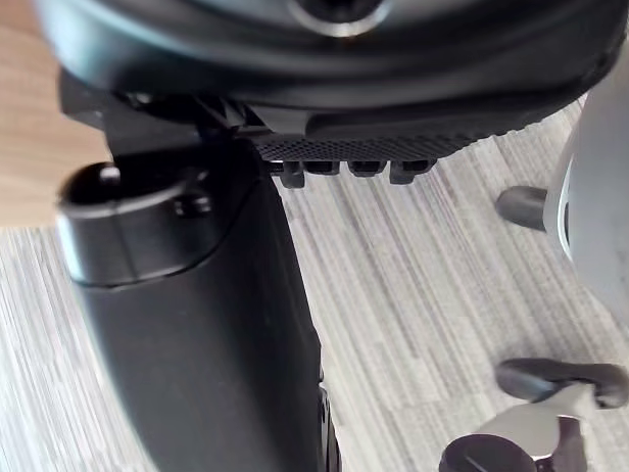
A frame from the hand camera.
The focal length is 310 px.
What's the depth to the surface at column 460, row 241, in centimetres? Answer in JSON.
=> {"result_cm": 54.5}
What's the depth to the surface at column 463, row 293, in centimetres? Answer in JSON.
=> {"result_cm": 55.0}
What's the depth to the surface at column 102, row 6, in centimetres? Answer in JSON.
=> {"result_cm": 3.8}
